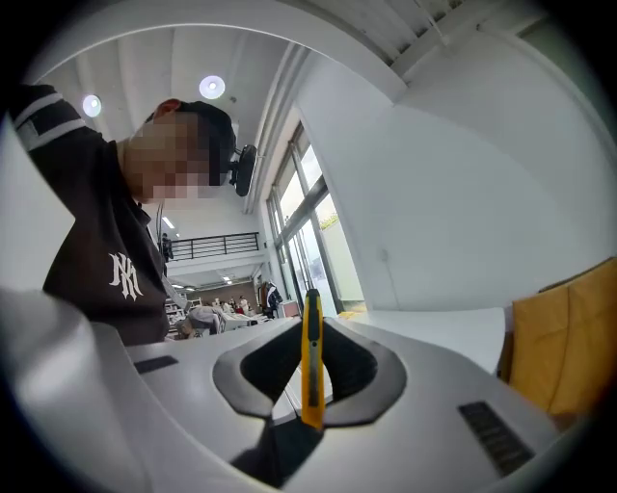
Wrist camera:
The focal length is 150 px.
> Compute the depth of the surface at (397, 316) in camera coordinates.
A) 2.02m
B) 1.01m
B
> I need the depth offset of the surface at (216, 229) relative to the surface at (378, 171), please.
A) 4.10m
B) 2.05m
A
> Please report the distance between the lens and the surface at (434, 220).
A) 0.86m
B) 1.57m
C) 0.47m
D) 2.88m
A
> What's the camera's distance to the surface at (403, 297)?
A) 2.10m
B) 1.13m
B
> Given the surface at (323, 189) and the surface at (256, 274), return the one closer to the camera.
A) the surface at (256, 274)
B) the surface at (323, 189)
B
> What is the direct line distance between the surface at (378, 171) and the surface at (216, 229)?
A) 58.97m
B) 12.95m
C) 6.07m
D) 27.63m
C
